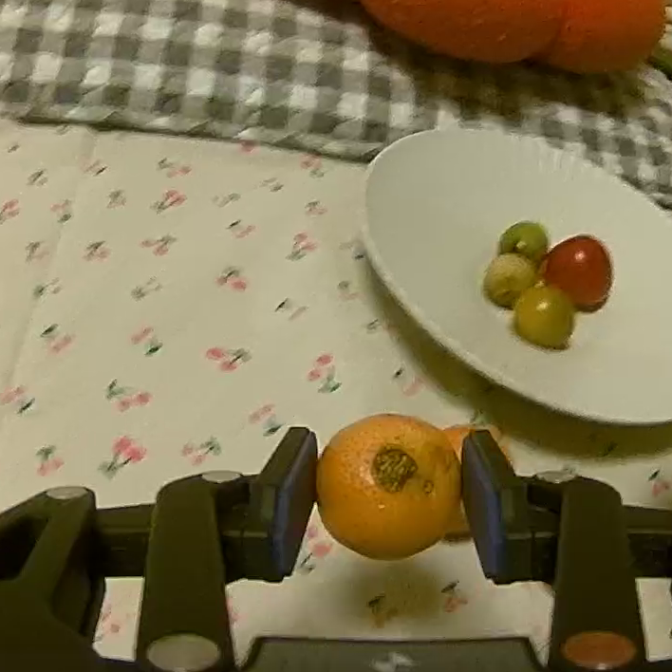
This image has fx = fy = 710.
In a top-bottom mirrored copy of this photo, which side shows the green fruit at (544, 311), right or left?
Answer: Right
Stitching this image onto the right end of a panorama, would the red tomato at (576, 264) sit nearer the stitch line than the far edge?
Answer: No
